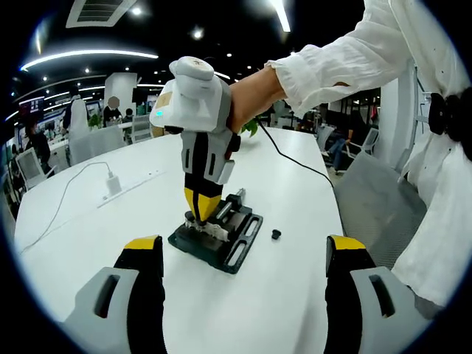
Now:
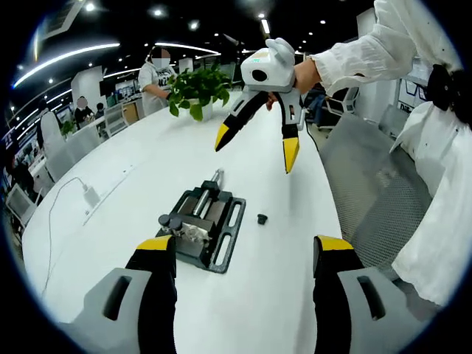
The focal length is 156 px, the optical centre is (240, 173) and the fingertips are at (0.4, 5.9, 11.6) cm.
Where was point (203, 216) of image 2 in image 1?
[225, 221]
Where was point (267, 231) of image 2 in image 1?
[279, 245]
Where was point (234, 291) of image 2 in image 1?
[242, 291]
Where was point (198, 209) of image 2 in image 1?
[221, 215]
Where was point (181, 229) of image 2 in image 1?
[204, 226]
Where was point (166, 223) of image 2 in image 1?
[191, 217]
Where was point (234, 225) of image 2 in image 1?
[250, 235]
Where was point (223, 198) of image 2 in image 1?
[244, 211]
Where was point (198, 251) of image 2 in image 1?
[216, 247]
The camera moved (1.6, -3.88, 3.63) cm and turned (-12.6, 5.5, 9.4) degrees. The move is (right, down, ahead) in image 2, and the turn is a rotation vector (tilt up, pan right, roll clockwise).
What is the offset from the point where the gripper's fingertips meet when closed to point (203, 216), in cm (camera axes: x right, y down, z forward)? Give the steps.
Match in image 1: (225, 221)
Lens distortion: small
Corrected for the turn = (225, 221) rotated by (12.6, -5.5, -9.4) degrees = (216, 189)
Disparity in y = 189 - 216 = -27 px
Pixels from centre = 189 - 173 = 16 px
Depth = (focal length × move down - pixels from centre × move ahead) / disparity = (156 × (-3.88) - 16 × 3.63) / (-27) = (-605.28 - 58.08) / (-27) = -663.36 / (-27) = 24.6 cm
Right of the camera ≈ -6.1 cm
Down from the camera ≈ 7.2 cm
From the fingertips = (right, down, depth) - fingertips = (-6.1, 7.2, 24.6) - (0.4, 5.9, 11.6) = (-6.5, 1.3, 13.0) cm
Between the fingers? no
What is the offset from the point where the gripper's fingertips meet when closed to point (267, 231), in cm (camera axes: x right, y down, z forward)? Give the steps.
Match in image 1: (279, 245)
Lens distortion: too large to triangulate
Depth by eye ≈ 25.4 cm
Right of the camera ≈ 4.6 cm
Down from the camera ≈ 10.2 cm
From the fingertips = (right, down, depth) - fingertips = (4.6, 10.2, 25.4) - (0.4, 5.9, 11.6) = (4.2, 4.3, 13.8) cm
Between the fingers? no
